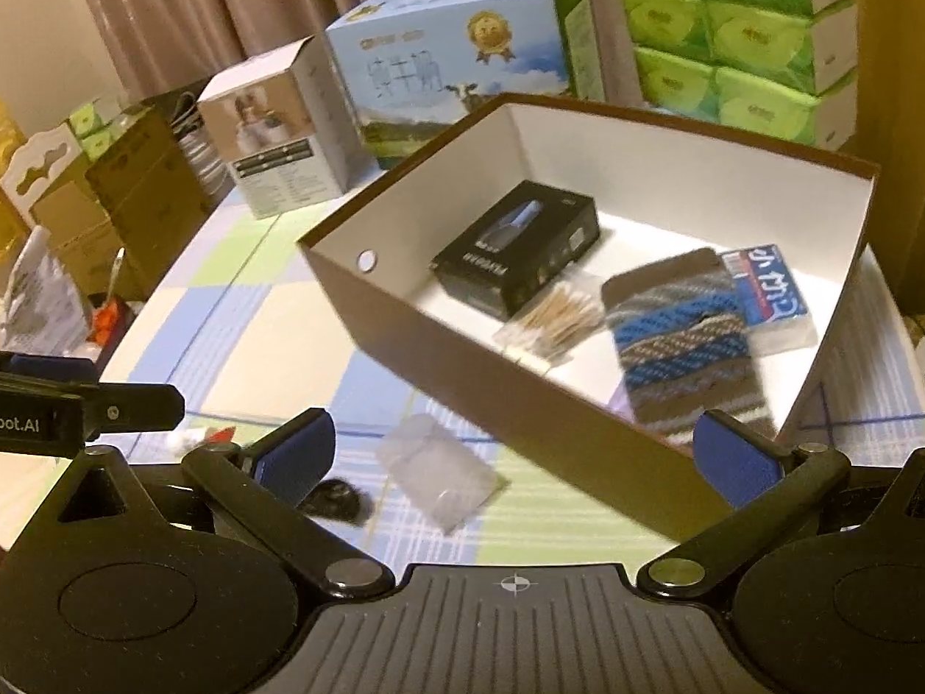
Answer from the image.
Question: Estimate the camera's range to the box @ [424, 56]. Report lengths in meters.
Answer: 0.543 m

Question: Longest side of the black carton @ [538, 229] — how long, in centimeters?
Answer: 13.7 cm

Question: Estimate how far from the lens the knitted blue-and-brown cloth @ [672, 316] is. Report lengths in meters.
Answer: 0.346 m

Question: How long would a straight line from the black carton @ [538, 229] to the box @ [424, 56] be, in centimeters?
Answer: 24.6 cm

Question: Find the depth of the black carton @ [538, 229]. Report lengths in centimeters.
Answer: 44.7 cm

